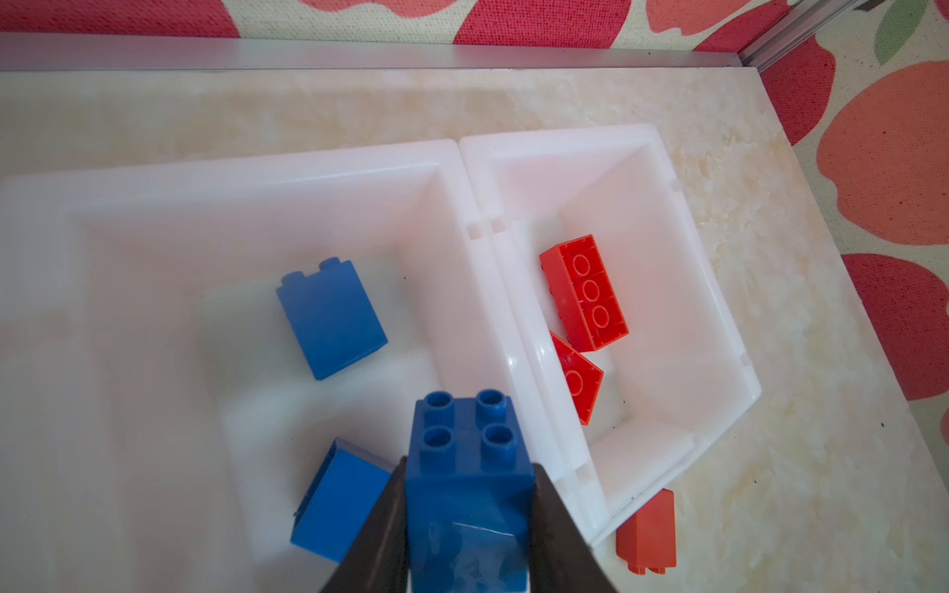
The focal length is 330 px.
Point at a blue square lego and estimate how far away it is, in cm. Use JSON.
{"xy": [327, 307], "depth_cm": 13.9}
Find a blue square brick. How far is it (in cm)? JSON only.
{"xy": [354, 474], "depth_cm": 12.9}
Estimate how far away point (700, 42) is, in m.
0.406
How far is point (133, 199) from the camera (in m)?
0.085
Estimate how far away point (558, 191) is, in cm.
19.9
